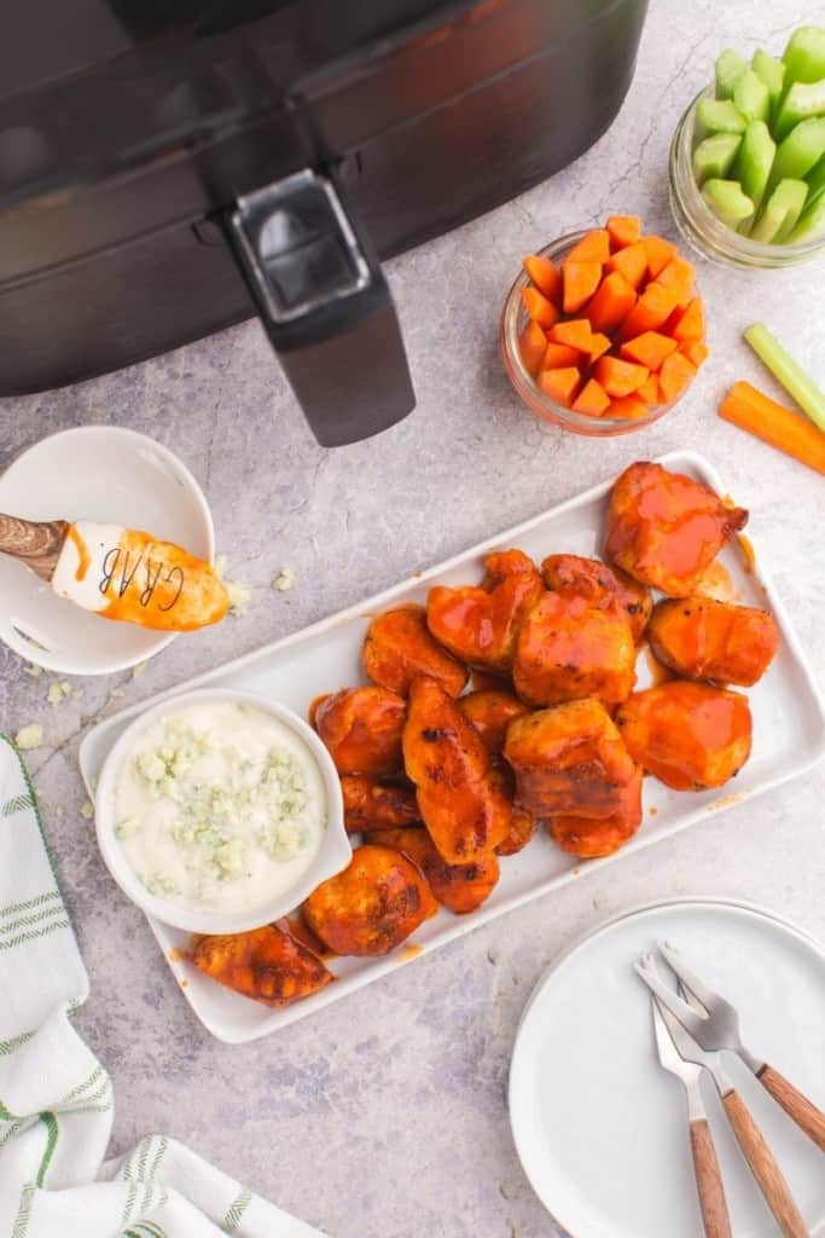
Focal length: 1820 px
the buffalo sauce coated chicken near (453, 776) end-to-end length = 7.4 centimeters.
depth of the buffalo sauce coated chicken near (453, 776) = 73.6 centimeters.
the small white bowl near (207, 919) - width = 10.3 centimeters.
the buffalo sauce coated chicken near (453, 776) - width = 3.2 centimeters.
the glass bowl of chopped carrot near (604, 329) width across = 8.0 centimeters.
